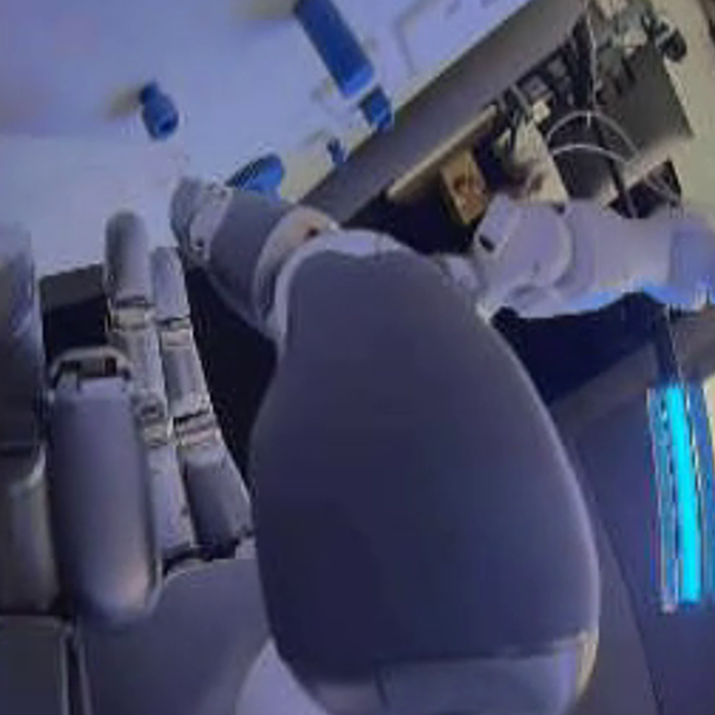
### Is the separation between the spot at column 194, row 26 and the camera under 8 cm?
no

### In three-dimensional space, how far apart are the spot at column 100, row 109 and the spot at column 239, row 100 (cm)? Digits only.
8.1

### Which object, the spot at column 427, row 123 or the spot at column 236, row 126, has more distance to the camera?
spot at column 427, row 123

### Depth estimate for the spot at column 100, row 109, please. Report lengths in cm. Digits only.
11.0

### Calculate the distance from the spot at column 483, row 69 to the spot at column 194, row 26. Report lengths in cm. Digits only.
44.3

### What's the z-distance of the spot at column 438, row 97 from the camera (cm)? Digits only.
42.4

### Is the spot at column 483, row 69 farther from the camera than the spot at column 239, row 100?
yes

